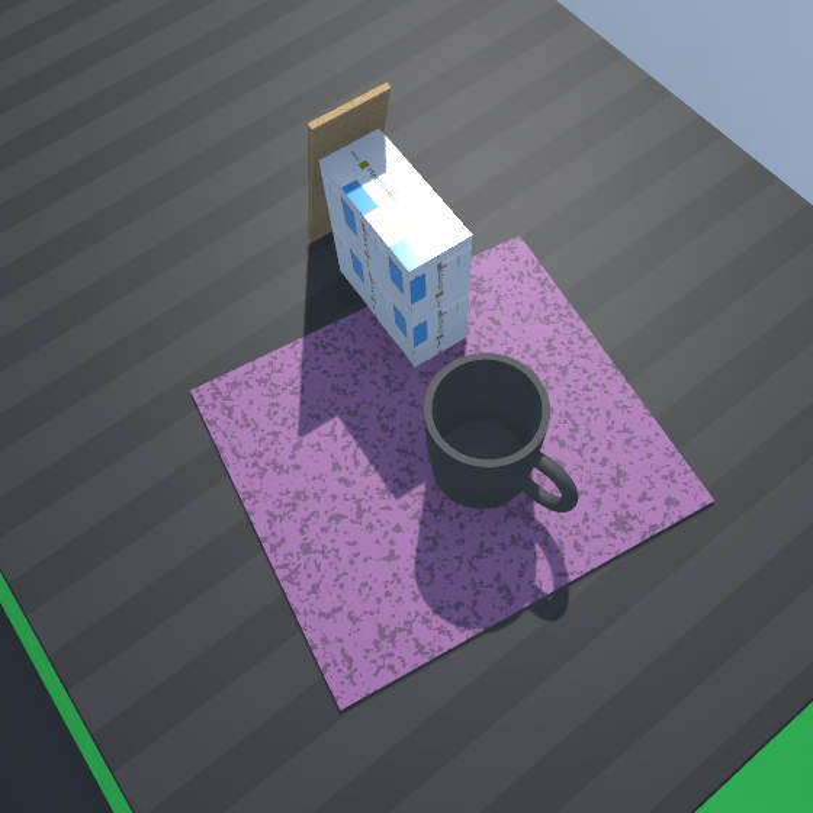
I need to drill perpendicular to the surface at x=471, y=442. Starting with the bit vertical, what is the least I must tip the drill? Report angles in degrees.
0
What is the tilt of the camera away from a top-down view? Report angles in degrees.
25
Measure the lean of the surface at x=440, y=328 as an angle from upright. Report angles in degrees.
0
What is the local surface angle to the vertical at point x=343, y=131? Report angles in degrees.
16
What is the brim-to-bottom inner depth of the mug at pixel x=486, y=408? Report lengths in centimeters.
8.5
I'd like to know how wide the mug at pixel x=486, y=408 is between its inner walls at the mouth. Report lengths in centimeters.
6.6
